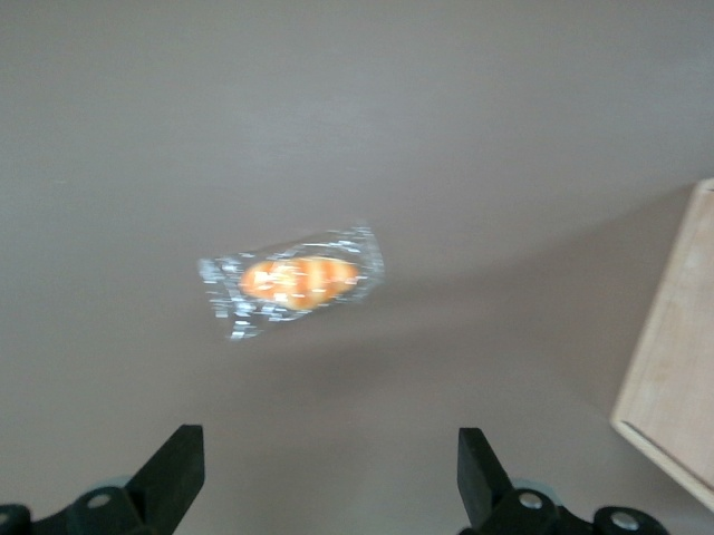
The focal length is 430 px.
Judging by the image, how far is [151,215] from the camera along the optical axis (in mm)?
496

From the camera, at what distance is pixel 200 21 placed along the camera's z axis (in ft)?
1.533

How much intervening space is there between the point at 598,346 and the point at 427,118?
0.364 meters

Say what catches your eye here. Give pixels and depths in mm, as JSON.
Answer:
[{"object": "roll", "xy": [291, 281], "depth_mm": 482}, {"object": "box", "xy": [674, 378], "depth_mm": 502}]

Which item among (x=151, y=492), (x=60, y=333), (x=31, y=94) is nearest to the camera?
(x=151, y=492)

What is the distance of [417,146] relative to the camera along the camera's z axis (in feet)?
1.656

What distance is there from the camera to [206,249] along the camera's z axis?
505 mm

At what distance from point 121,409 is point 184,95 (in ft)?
1.255

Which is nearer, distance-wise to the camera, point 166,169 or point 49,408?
point 166,169

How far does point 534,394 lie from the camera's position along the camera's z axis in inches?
22.21

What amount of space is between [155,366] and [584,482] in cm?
58.5

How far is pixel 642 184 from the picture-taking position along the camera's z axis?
20.79 inches

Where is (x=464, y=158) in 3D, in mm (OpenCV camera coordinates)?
(123, -136, 510)

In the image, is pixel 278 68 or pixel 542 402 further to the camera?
pixel 542 402

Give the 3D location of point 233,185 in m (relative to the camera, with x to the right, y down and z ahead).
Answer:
(-0.145, -0.101, 0.497)

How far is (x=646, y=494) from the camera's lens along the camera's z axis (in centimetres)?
60.1

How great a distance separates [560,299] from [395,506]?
0.347m

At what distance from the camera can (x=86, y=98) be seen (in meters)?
0.472
